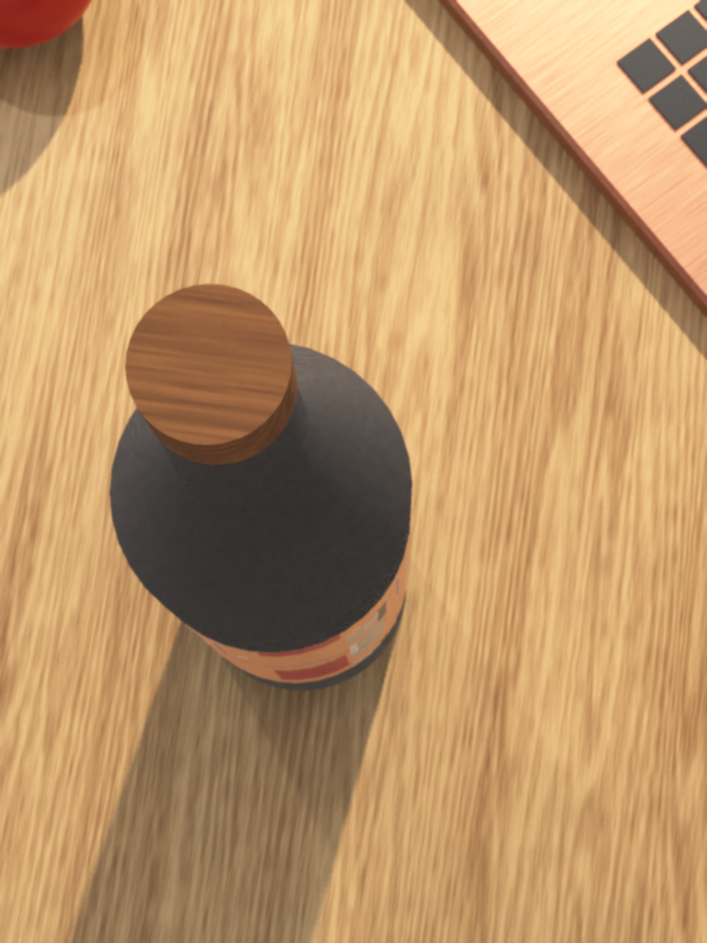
[request] How much extra depth does the surface at column 386, row 644 have over the bottle near column 261, row 491?
[reply] 0.233 m.
[request] Give me the range from the camera to the surface at column 272, row 447.
[reply] 0.307 m.
[request] Depth of the surface at column 401, row 699 from the viewer?
[reply] 0.572 m.
[request] What's the spatial distance between the surface at column 538, row 630 and the surface at column 401, row 699?
[reply] 0.055 m.
